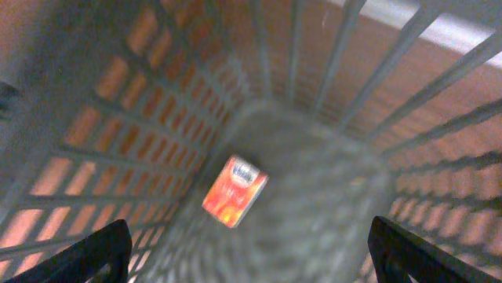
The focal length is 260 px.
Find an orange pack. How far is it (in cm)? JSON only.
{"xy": [241, 181], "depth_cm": 31.9}
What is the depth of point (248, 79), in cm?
29.9
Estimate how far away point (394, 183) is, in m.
0.30
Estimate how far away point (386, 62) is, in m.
0.17
